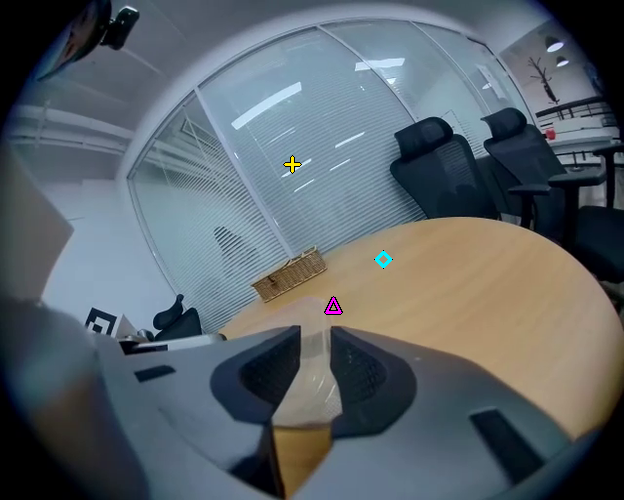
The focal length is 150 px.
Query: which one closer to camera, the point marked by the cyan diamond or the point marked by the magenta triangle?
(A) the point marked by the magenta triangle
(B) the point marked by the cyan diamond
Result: (A)
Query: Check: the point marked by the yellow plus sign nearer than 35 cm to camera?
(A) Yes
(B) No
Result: (B)
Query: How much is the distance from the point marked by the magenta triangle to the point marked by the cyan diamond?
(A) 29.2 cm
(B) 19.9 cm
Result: (B)
